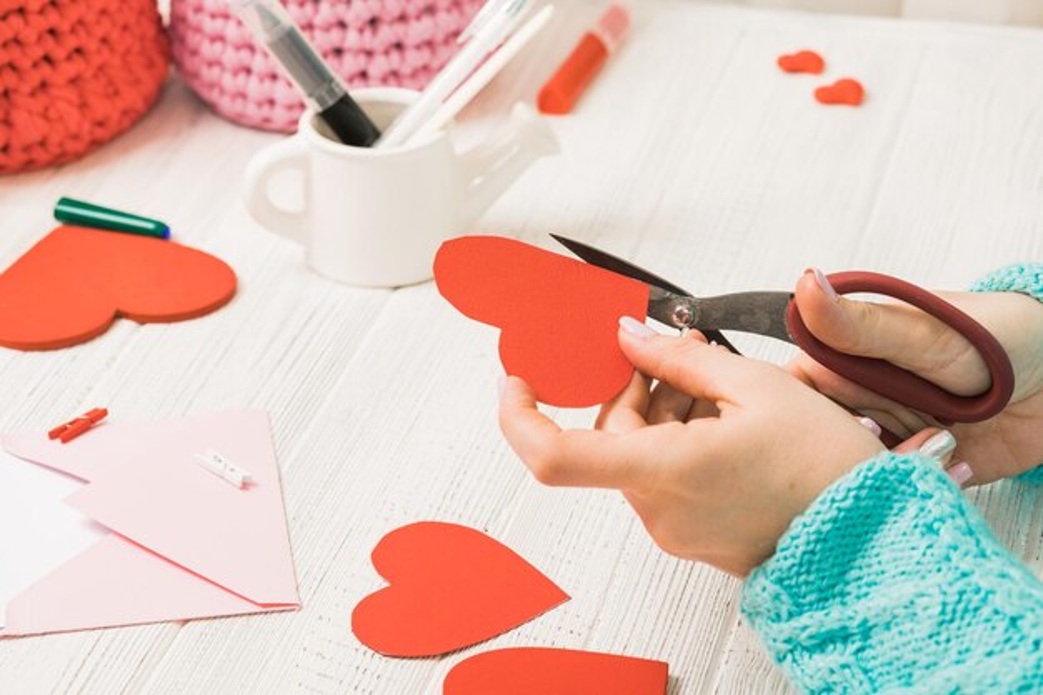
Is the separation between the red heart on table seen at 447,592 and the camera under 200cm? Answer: Yes
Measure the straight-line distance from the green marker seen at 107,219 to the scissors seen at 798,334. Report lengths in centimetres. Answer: 39.0cm
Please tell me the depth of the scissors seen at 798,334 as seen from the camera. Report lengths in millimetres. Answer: 774mm
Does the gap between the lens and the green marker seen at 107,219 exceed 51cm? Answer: Yes
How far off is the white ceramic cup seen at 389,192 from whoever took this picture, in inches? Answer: 37.5in
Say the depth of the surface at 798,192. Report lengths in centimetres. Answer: 104.3cm
